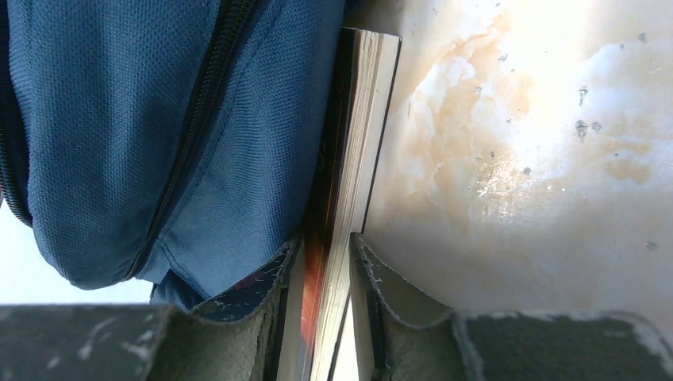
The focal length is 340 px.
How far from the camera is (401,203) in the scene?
0.13 m

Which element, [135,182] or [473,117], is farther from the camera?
[135,182]

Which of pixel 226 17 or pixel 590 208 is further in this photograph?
pixel 226 17

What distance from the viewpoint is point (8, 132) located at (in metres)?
0.11

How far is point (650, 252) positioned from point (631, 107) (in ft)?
0.09

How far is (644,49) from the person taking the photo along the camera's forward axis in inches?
2.49

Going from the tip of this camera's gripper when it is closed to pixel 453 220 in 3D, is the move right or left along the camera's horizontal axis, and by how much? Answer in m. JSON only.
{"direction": "right", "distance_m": 0.040}

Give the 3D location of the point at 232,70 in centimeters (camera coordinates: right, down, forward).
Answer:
(-3.5, -4.1, 11.4)

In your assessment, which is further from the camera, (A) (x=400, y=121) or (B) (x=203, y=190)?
(B) (x=203, y=190)

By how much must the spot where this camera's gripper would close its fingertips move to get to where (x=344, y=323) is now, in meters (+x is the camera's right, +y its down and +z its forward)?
(0.007, 0.043, 0.017)

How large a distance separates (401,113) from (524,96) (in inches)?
1.79

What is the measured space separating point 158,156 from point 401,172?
0.09 metres

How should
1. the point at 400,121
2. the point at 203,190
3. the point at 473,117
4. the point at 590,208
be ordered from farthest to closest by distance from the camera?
the point at 203,190 → the point at 400,121 → the point at 473,117 → the point at 590,208

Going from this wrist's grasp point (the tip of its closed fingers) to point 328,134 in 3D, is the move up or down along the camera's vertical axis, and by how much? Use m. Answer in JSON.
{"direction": "up", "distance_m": 0.044}

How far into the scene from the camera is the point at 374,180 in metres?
0.14

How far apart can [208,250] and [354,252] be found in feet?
0.27

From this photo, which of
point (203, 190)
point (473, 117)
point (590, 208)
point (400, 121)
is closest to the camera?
point (590, 208)

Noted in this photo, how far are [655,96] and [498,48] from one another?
3.7 centimetres

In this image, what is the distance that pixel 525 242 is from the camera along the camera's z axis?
3.42 inches

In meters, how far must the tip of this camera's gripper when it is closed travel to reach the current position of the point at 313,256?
0.02

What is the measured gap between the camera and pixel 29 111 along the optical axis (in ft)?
0.35

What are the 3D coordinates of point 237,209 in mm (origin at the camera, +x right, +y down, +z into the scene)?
(-42, 7, 146)

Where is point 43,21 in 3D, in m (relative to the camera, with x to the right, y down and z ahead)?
(-0.079, -0.046, 0.092)

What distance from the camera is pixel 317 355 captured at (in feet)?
0.59

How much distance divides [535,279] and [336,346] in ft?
0.38

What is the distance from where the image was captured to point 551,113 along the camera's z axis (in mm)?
78

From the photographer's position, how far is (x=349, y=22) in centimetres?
14.3
